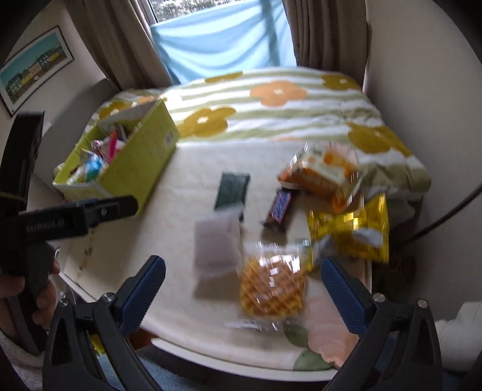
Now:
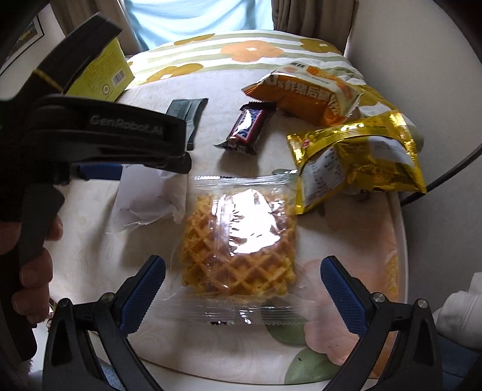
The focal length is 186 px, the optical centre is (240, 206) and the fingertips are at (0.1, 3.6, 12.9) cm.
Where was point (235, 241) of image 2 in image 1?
[271, 286]
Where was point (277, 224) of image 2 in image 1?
[294, 278]
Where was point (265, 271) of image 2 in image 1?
[286, 303]
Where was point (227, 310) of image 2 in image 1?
[265, 323]
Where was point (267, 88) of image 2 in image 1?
[294, 177]
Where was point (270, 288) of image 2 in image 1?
[289, 312]
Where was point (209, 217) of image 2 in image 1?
[257, 271]
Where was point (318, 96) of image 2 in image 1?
[329, 188]
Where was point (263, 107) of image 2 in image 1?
[291, 191]
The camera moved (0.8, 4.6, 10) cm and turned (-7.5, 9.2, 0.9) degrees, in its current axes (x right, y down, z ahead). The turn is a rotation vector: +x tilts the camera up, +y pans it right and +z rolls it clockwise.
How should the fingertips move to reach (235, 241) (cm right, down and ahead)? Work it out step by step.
In image 1: (271, 286)
Lens distortion: too large to triangulate
Depth by eye: about 12.5 cm
Right of the camera = (x - centre x) * depth / focal length = (235 - 240) * 12.5 / 186 = -0.3 cm
Down from the camera = (y - centre y) * depth / focal length = (241 - 206) * 12.5 / 186 = 2.4 cm
Offset = (right, down, depth) - fingertips = (-0.3, 2.4, 12.5) - (0.1, 3.6, 12.9) = (-0.4, -1.2, -0.4) cm
Between the fingers? maybe
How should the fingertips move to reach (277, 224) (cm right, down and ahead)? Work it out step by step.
In image 1: (294, 278)
Lens distortion: too large to triangulate
Depth by eye: about 13.1 cm
Right of the camera = (x - centre x) * depth / focal length = (277 - 240) * 13.1 / 186 = 2.6 cm
Down from the camera = (y - centre y) * depth / focal length = (224 - 206) * 13.1 / 186 = 1.3 cm
Offset = (right, down, depth) - fingertips = (2.6, 1.3, 13.1) - (0.1, 3.6, 12.9) = (2.5, -2.3, 0.2) cm
Between the fingers? no
